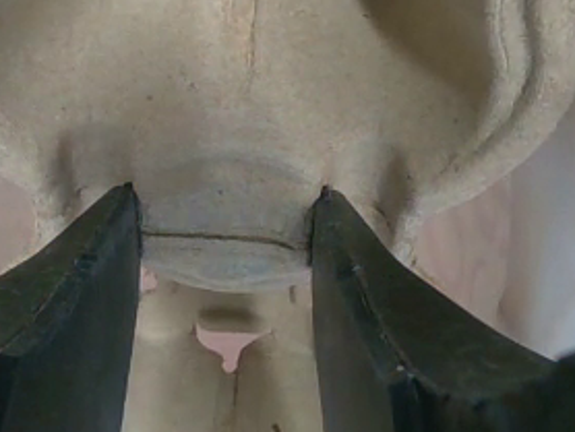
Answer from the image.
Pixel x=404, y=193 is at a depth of 13.8 centimetres.
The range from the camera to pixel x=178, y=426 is 19.6 centimetres.
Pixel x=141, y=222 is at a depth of 14.3 centimetres.
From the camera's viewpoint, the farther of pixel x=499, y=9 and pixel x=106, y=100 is pixel x=106, y=100.
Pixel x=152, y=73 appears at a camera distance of 14.1 centimetres.
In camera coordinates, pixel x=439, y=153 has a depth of 13.3 centimetres.
